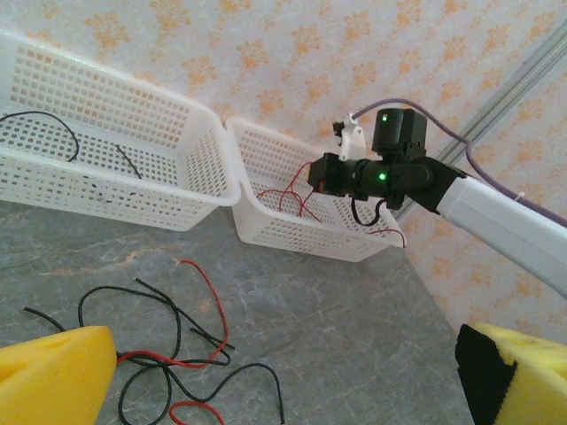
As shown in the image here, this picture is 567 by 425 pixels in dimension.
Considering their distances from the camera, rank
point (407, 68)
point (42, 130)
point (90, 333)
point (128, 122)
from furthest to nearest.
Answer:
1. point (407, 68)
2. point (128, 122)
3. point (42, 130)
4. point (90, 333)

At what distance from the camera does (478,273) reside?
774 millimetres

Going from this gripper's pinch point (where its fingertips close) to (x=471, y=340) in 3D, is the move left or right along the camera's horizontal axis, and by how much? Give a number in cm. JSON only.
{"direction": "right", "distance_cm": 4.7}

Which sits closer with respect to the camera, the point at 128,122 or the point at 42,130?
the point at 42,130

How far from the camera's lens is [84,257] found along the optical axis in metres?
0.409

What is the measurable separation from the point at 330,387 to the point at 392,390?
0.393 ft

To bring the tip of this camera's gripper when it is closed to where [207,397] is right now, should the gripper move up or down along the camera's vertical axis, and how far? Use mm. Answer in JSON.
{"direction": "down", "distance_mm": 161}

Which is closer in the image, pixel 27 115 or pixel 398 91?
pixel 27 115

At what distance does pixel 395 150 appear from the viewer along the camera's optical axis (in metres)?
0.484

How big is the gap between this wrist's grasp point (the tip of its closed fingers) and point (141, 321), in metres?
0.346

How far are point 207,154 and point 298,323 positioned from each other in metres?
0.304

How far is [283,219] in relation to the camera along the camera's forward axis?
19.49 inches

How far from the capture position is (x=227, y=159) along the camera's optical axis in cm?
52.9

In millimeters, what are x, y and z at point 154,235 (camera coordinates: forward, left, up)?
(488, 175, -31)

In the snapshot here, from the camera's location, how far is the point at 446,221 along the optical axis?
86.2 cm

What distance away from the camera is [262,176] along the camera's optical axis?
74.0 centimetres

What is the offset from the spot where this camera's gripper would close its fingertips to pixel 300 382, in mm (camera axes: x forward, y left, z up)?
(349, -26, -181)

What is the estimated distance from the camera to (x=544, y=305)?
2.166 ft

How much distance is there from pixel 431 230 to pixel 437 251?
2.33 inches

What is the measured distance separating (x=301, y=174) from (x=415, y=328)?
0.388 metres

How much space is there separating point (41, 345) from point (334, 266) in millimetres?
615

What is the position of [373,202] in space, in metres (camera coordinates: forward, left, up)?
(0.742, -0.200, 0.023)

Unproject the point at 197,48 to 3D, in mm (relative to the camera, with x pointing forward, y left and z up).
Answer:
(557, 132, 266)

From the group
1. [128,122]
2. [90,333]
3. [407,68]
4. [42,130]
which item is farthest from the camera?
[407,68]

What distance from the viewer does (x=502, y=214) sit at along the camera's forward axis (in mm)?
374

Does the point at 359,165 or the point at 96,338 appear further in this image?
the point at 359,165

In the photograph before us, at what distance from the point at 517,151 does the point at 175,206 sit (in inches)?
28.81
